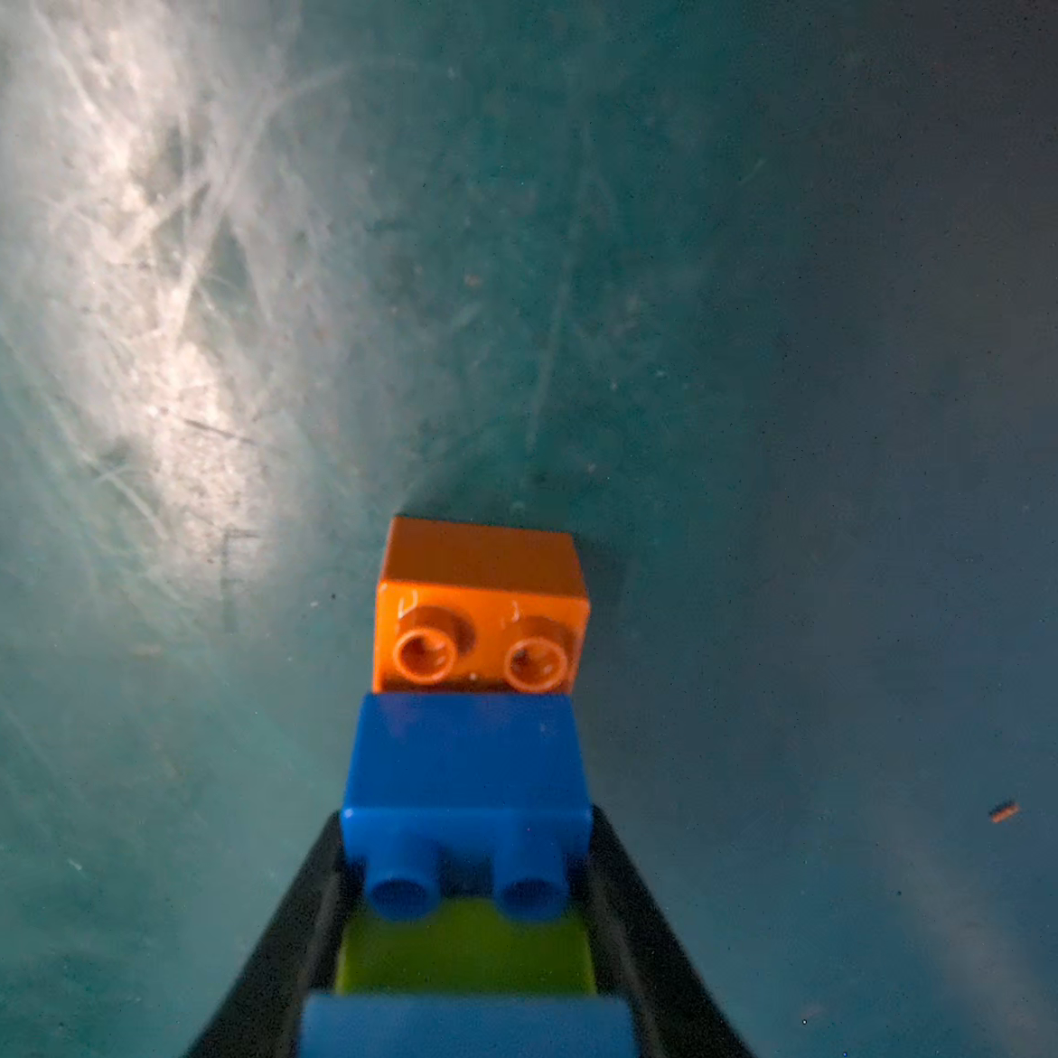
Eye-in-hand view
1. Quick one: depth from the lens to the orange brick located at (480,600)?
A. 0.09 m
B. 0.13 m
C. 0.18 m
A
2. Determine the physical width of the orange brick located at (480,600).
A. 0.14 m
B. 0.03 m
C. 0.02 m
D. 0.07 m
B
